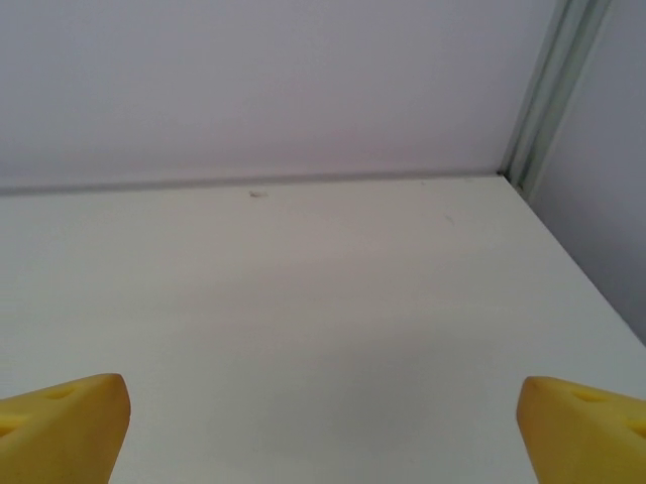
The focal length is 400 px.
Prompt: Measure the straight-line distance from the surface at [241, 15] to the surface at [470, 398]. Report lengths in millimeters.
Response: About 401 mm, straight-line.

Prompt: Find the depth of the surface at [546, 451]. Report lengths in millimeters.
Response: About 83 mm from the camera.

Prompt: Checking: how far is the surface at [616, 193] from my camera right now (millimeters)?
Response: Looks like 398 mm.

